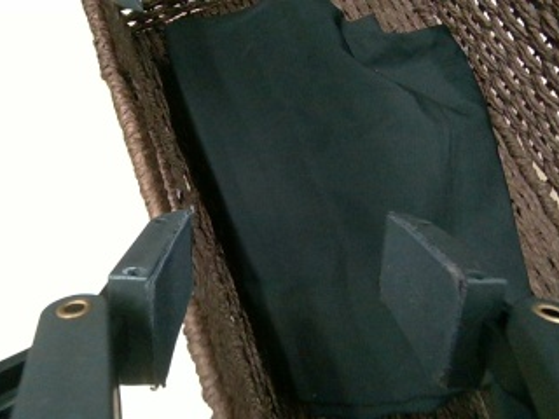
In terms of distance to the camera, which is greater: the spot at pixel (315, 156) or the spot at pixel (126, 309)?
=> the spot at pixel (315, 156)
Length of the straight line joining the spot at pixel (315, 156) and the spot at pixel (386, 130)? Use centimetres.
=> roughly 4.5 cm
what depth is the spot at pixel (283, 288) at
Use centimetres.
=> roughly 22.5 cm
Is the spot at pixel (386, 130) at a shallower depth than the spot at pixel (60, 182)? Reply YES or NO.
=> YES
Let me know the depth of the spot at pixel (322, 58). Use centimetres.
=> roughly 25.7 cm
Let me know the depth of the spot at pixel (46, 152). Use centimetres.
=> roughly 28.7 cm
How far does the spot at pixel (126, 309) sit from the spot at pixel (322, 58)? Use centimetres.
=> roughly 23.1 cm
